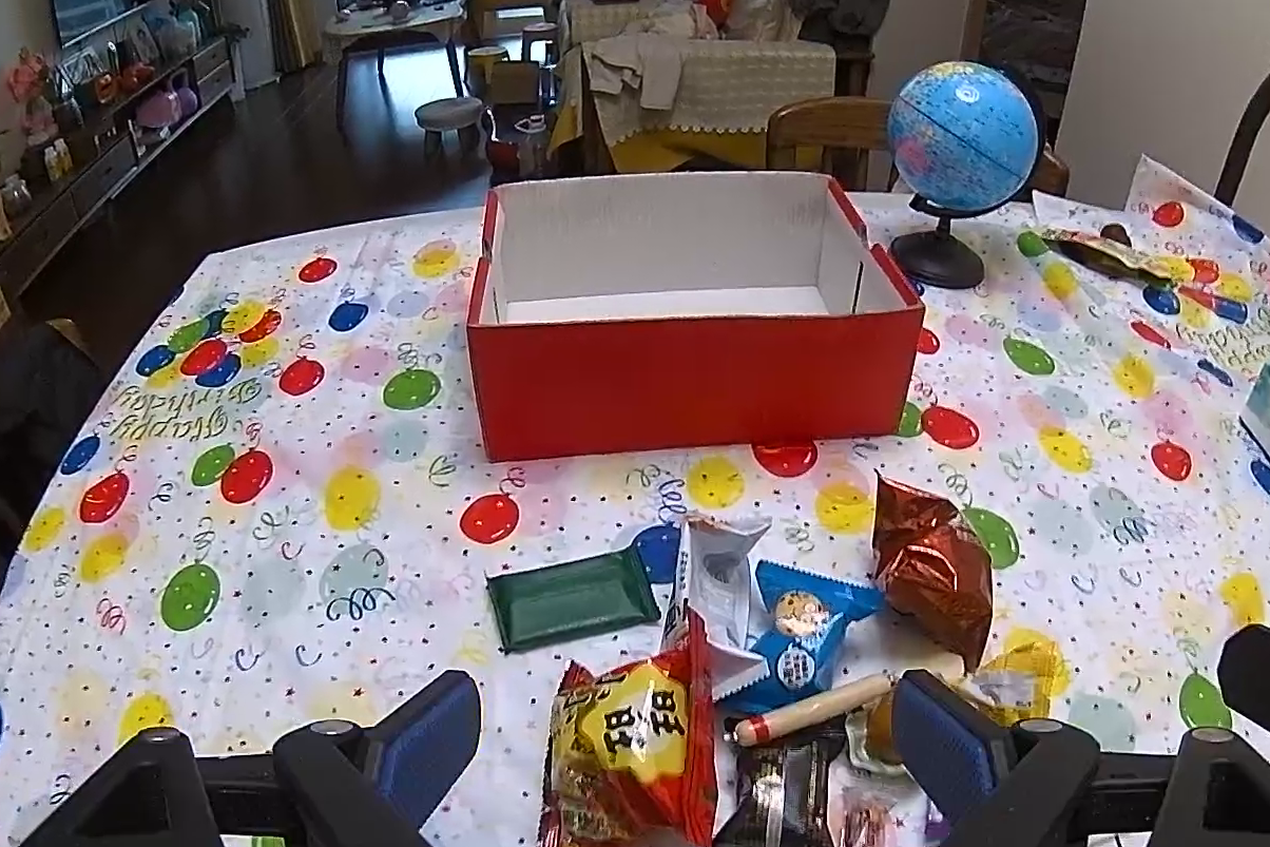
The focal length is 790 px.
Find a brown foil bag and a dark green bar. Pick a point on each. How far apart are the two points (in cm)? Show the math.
Brown foil bag: at (934, 553), depth ≈ 39.3 cm
Dark green bar: at (569, 600), depth ≈ 41.9 cm
Offset across the image ≈ 19.2 cm
Depth offset = 41.9 - 39.3 = 2.6 cm
Total distance = √(offset across the image² + depth offset²) = √(19.2² + 2.6²) = 19.4 cm
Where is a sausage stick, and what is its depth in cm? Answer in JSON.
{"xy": [829, 709], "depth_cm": 35.1}
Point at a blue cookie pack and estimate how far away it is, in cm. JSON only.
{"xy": [799, 635], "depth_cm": 37.3}
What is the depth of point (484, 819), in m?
0.336
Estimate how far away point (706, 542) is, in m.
0.407
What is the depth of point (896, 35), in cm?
200.6
